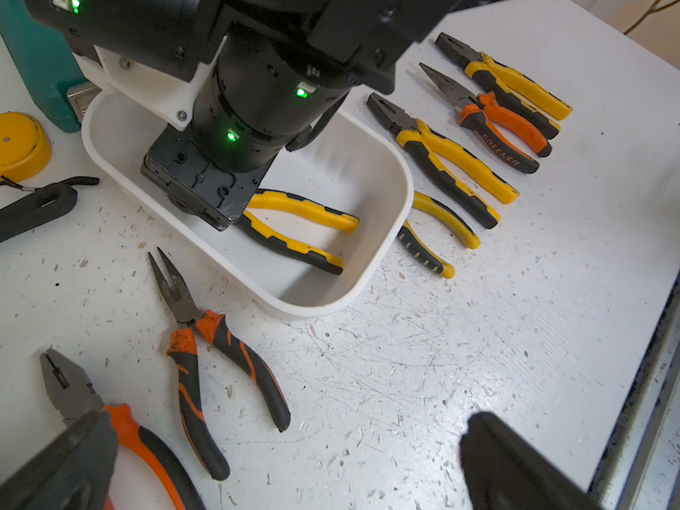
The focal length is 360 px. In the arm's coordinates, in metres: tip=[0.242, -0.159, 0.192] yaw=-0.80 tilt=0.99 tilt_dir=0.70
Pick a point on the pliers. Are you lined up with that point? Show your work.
Pliers: at (199, 321)
Going straight down, the gripper lands at: (261, 436)
Error right in the image ≈ -0.048 m
Error up in the image ≈ 0.069 m
Image right, in the arm's axes = (cos(yaw), sin(yaw)) = (cos(-0.80), sin(-0.80)) = (0.697, -0.717)
Image up, in the arm's axes = (-sin(yaw), cos(yaw)) = (0.717, 0.697)
Move = error right × image right + error up × image up = -0.048 × (0.697, -0.717) + 0.069 × (0.717, 0.697) = (0.016, 0.083) m
Target = tip + move = (0.242, -0.159) + (0.016, 0.083) = (0.258, -0.076) m
Length of the move = √(0.016² + 0.083²) = 0.085 m
Lined up (within 0.02 m)? 0.085 ≥ 0.02, so no
